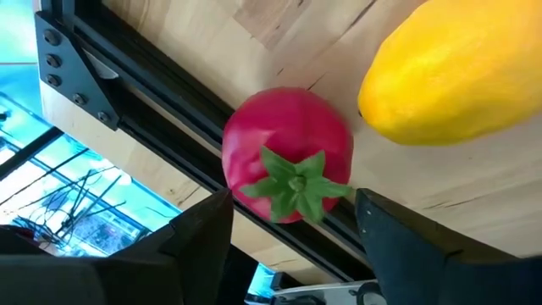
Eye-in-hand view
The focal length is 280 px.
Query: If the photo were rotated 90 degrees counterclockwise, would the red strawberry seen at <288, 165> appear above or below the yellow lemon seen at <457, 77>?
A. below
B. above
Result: A
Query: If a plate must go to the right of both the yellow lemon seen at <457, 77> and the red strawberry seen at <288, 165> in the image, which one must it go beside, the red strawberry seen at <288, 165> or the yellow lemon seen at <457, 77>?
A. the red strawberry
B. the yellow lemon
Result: B
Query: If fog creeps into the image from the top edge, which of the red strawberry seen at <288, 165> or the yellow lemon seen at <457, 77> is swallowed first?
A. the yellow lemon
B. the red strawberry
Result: A
